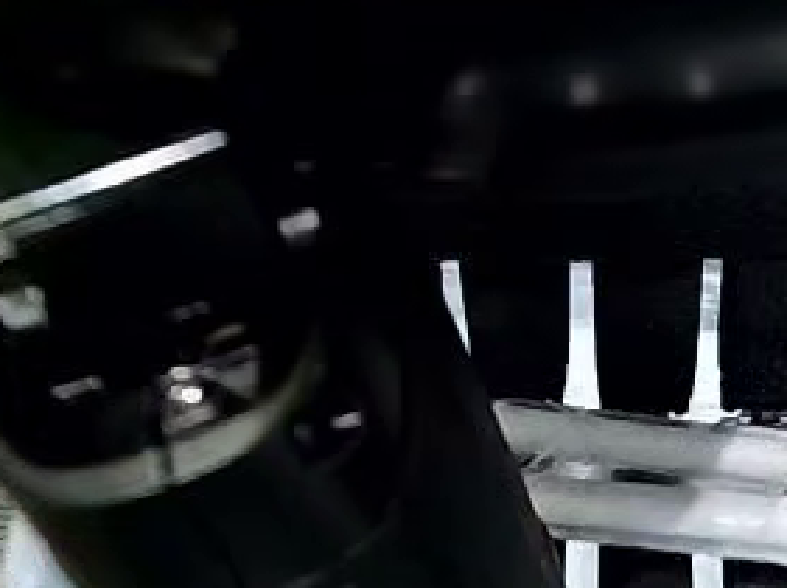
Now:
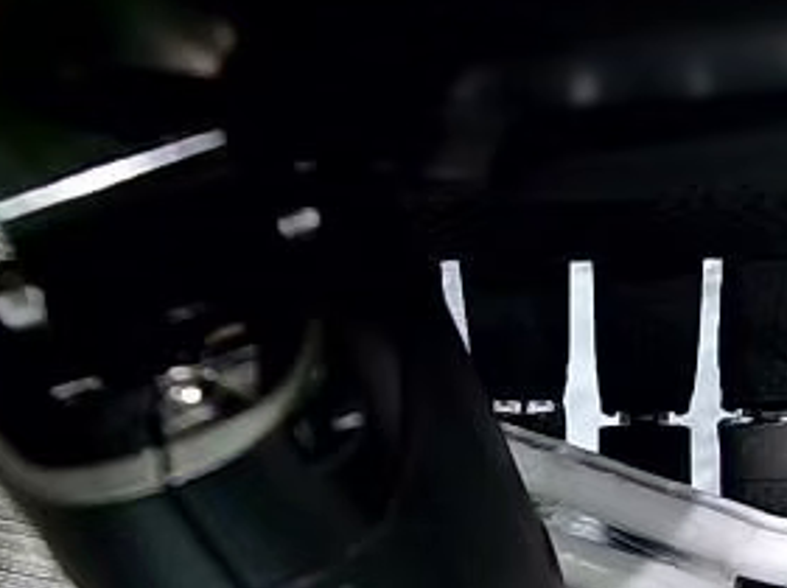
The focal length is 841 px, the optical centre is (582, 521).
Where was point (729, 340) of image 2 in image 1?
on the gripper
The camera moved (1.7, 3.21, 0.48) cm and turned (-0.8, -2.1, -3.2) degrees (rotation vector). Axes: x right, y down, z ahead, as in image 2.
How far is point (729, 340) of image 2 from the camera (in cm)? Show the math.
In image 1: it moves with the camera, so can't triangulate
Estimated depth ≈ 12.4 cm
